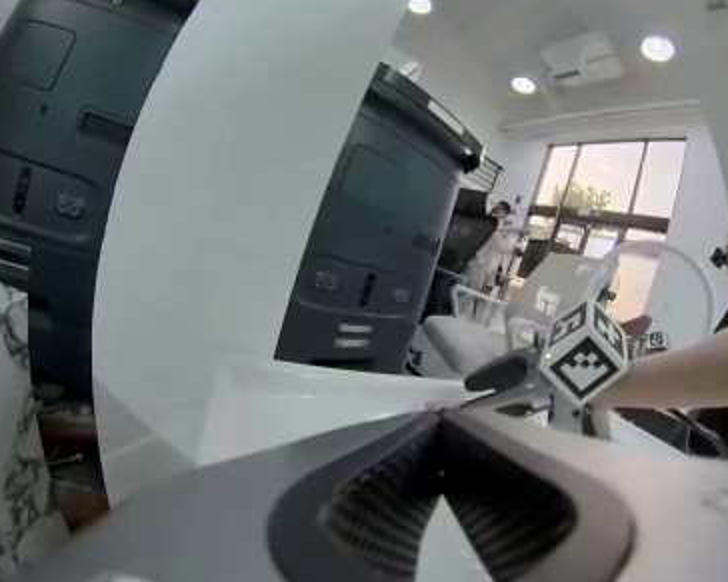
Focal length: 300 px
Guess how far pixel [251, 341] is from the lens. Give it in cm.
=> 35.6
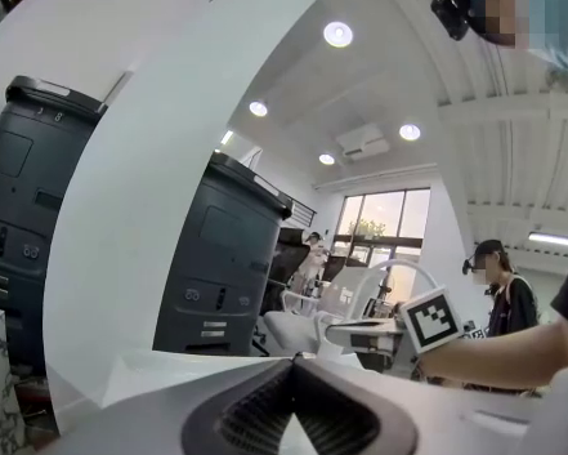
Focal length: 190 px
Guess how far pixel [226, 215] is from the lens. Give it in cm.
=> 68.5
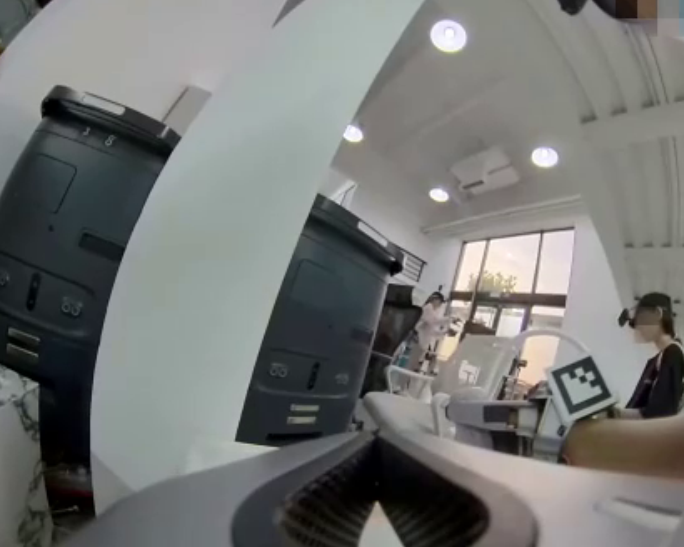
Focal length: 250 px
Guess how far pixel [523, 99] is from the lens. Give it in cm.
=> 323.7
